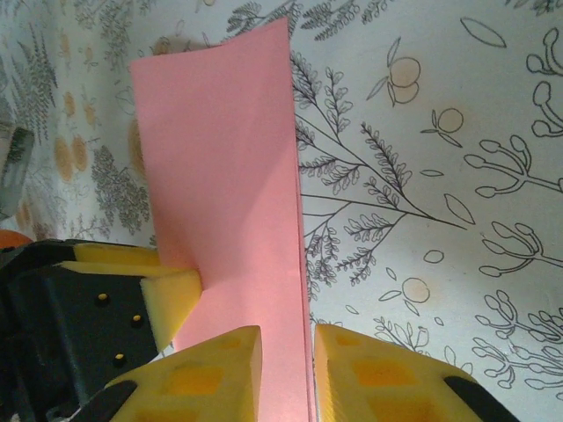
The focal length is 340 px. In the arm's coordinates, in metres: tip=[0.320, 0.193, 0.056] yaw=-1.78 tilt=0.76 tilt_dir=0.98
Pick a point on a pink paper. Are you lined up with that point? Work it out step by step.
Pink paper: at (215, 105)
Going straight down, the gripper lands at: (367, 289)
Offset right in the image ≈ -0.072 m
Offset up in the image ≈ 0.072 m
Image right, in the arm's axes = (cos(yaw), sin(yaw)) = (cos(-1.78), sin(-1.78)) = (-0.208, -0.978)
Image up, in the arm's axes = (-sin(yaw), cos(yaw)) = (0.978, -0.208)
Move = offset right × image right + offset up × image up = -0.072 × (-0.208, -0.978) + 0.072 × (0.978, -0.208) = (0.085, 0.055) m
Target = tip + move = (0.320, 0.193) + (0.085, 0.055) = (0.405, 0.248) m
Length of the move = √(0.085² + 0.055²) = 0.101 m
Lined up (within 0.02 m)? 0.101 ≥ 0.02, so no
